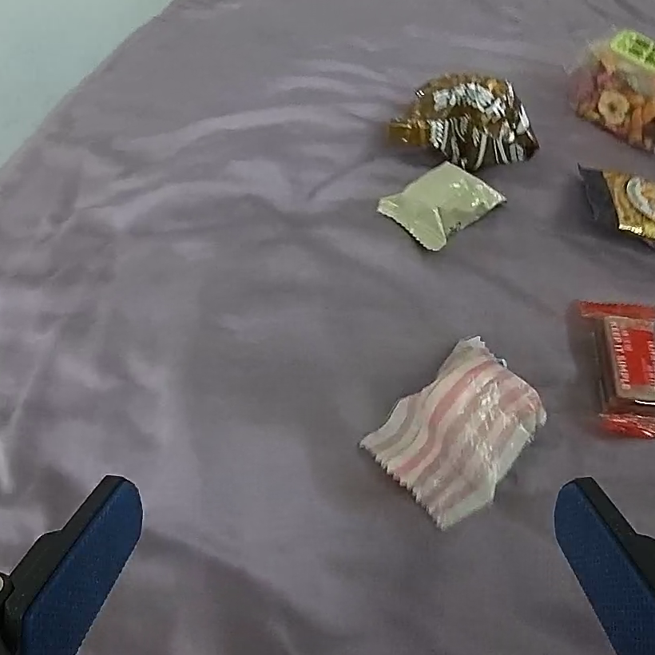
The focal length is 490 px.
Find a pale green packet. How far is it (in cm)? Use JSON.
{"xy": [442, 203], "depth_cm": 20.5}
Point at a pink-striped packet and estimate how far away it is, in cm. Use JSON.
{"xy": [452, 432], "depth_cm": 15.1}
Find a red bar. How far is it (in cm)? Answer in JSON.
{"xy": [629, 367], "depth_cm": 16.5}
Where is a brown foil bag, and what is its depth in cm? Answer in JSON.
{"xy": [465, 118], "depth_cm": 23.6}
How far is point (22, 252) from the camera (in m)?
0.24
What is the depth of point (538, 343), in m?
0.18
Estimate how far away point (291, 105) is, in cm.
30.0
